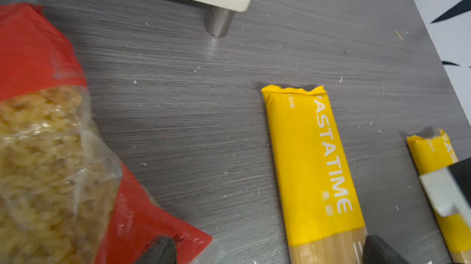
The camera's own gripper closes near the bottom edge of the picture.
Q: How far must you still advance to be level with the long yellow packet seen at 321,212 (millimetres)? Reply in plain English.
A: Looking down the gripper's axis, the fingertips are behind the long yellow packet seen at 321,212 by 94 millimetres.
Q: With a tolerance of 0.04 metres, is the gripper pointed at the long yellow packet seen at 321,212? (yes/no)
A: No.
